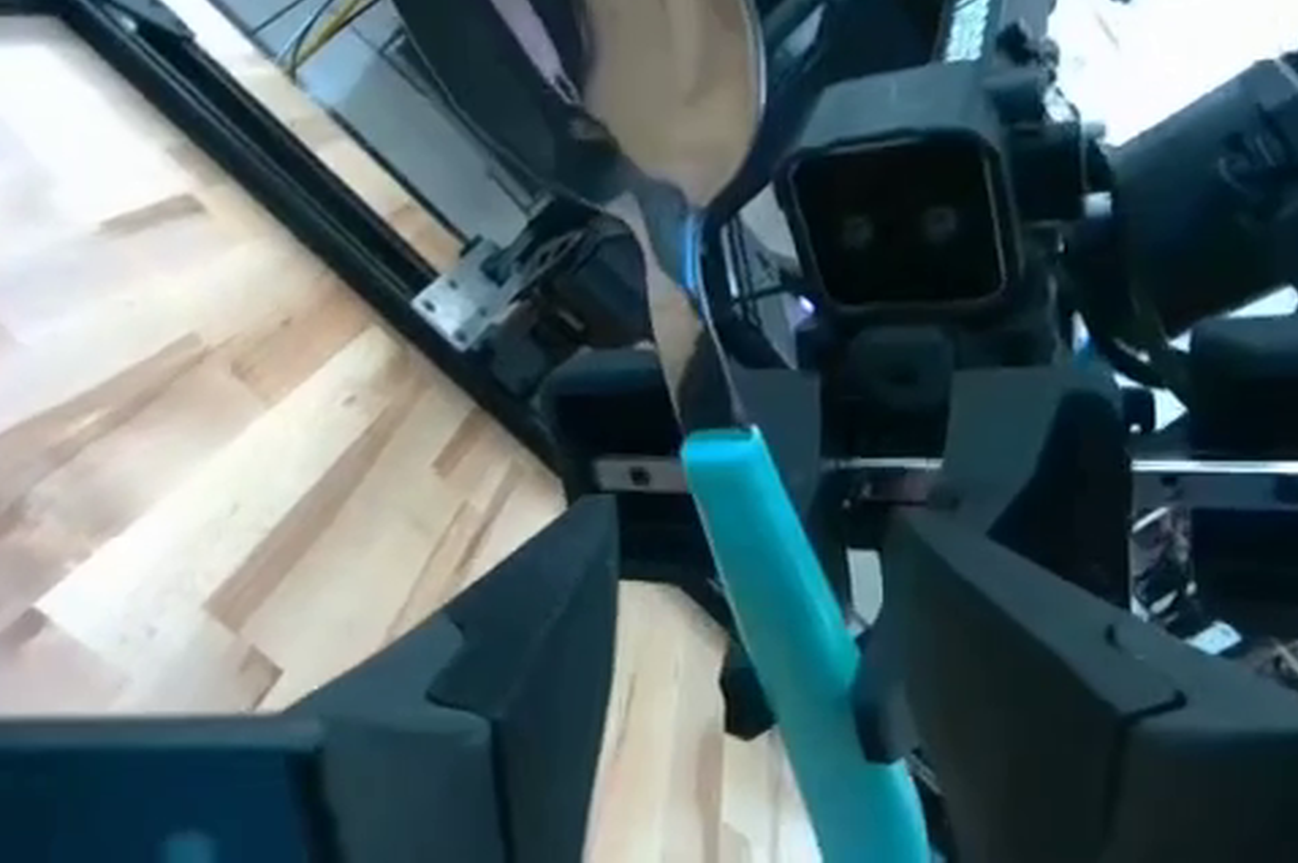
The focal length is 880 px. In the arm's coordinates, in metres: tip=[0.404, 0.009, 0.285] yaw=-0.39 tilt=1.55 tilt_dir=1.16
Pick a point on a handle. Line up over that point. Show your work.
Handle: at (780, 598)
Spot straight below the gripper: (753, 540)
Offset right in the image ≈ 0.011 m
Offset up in the image ≈ 0.003 m
Image right, in the arm's axes = (cos(yaw), sin(yaw)) = (cos(-0.39), sin(-0.39)) = (0.925, -0.380)
Image up, in the arm's axes = (-sin(yaw), cos(yaw)) = (0.380, 0.925)
Move = offset right × image right + offset up × image up = 0.011 × (0.925, -0.380) + 0.003 × (0.380, 0.925) = (0.011, -0.001) m
Target = tip + move = (0.404, 0.009) + (0.011, -0.001) = (0.415, 0.008) m
Length of the move = √(0.011² + (-0.001)²) = 0.011 m
Lined up before the move (within 0.02 m)? 0.011 < 0.02, so yes
